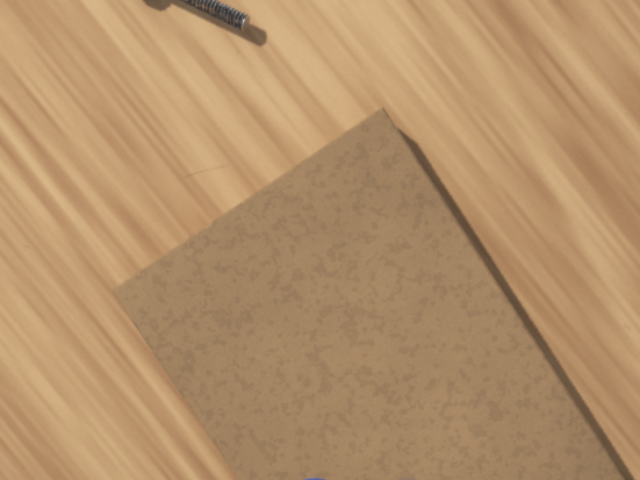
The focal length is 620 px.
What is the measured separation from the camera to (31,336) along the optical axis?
24.3cm

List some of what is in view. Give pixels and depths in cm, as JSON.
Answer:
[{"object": "box", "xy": [385, 369], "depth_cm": 20.6}]

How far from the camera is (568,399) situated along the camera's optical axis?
0.656 feet

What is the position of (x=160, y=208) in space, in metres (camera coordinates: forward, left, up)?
(0.235, 0.059, 0.012)

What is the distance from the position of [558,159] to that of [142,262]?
15.7 cm

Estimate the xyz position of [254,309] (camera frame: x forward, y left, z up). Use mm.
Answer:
(211, 22, -24)

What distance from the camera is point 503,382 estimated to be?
202mm

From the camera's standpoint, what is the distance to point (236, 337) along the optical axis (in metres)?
0.212

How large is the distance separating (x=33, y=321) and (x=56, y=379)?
0.94 inches

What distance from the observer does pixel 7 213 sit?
24.2 cm

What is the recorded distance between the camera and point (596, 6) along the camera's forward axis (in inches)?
8.45

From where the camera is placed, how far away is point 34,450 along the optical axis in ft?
0.803

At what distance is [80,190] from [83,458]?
0.339 ft

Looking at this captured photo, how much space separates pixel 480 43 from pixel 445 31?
0.013 m

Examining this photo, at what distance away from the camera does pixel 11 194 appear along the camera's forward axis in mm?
242
